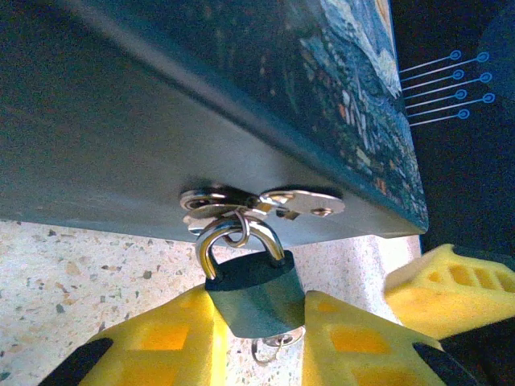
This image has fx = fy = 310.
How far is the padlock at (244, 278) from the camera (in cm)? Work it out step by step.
Actual size ≈ 2.3 cm
Endpoints: (206, 290), (294, 263)
Apparent size = sqrt((294 - 206)^2 + (290 - 263)^2) = 92 px
Distance = focal length * actual size / apparent size = 310 * 2.3 / 92 = 7.8 cm
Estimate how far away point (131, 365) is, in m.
0.057
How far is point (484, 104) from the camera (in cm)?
54.6
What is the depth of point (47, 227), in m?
0.094
